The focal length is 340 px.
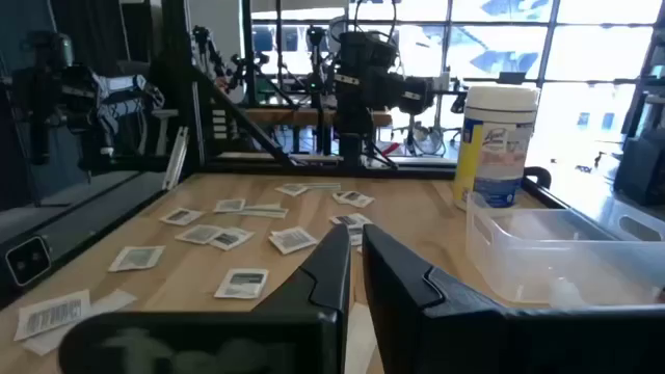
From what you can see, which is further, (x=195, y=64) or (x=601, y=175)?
(x=601, y=175)

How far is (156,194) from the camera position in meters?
0.64

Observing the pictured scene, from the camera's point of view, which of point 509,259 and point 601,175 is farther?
point 601,175

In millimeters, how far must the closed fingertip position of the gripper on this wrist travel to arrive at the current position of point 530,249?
299

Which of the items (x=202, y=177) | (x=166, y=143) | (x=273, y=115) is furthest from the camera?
(x=273, y=115)

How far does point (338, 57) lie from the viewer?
2.058 ft

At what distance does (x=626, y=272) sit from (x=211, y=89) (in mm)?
724

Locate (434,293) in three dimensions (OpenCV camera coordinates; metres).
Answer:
(0.020, 0.021, 0.064)

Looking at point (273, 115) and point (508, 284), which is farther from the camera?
point (273, 115)

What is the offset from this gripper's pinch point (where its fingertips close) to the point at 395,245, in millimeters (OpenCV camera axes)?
(7, -2, -20)

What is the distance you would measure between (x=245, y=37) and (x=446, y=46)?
3.10 metres

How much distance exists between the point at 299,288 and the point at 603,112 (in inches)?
200.82

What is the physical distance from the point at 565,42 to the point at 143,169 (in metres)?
4.69

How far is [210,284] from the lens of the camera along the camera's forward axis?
15.37 inches

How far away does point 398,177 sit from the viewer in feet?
2.47

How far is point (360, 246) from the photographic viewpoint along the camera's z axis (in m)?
0.47

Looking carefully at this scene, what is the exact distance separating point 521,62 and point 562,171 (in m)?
1.52

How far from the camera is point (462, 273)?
0.41 m

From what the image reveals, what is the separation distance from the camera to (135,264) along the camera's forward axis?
42.2cm

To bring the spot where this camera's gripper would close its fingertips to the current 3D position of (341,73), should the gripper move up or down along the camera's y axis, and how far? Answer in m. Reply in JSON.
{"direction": "up", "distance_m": 0.213}

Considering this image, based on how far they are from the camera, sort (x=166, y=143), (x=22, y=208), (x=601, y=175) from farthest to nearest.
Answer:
1. (x=601, y=175)
2. (x=22, y=208)
3. (x=166, y=143)

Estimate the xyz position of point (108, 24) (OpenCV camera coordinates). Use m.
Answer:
(-2.018, -1.460, 3.045)

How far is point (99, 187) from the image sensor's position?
116.00 inches

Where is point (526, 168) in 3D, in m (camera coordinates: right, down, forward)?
(0.427, -0.035, 0.731)

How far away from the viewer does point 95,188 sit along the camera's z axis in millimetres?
2917

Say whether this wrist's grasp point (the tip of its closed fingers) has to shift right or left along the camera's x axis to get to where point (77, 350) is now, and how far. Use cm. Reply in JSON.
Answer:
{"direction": "left", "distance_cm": 3.6}
